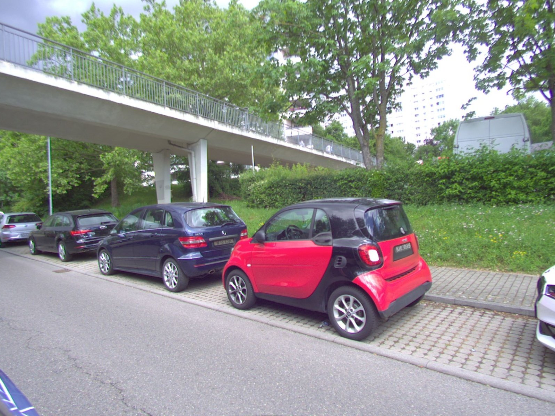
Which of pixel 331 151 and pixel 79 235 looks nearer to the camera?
pixel 79 235

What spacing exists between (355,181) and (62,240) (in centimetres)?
889

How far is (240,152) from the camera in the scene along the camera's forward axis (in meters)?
21.6

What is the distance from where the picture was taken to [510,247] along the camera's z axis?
661 cm

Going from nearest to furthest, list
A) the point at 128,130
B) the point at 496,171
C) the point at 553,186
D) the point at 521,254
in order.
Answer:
1. the point at 521,254
2. the point at 553,186
3. the point at 496,171
4. the point at 128,130

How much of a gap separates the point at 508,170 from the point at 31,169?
30.0m

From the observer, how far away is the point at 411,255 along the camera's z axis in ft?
13.7

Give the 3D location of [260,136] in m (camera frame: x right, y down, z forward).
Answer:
(-1.02, -4.21, 20.90)

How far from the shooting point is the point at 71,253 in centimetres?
1020

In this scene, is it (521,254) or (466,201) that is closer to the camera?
(521,254)

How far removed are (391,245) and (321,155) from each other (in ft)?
80.6

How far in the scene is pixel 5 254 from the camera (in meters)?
12.5

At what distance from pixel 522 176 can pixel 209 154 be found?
17.5 m

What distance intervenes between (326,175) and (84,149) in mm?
31809

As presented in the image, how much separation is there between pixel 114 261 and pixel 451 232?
25.2 feet

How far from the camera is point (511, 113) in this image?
10032mm

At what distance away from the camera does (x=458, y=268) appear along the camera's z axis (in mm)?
6561

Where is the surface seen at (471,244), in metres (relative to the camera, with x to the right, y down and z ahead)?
(3.92, 0.71, 7.06)

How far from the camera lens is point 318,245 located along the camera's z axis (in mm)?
4058

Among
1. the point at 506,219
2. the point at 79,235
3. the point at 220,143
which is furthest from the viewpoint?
the point at 220,143

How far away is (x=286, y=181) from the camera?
40.7 ft

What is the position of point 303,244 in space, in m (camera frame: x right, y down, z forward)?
(0.31, 0.43, 4.17)
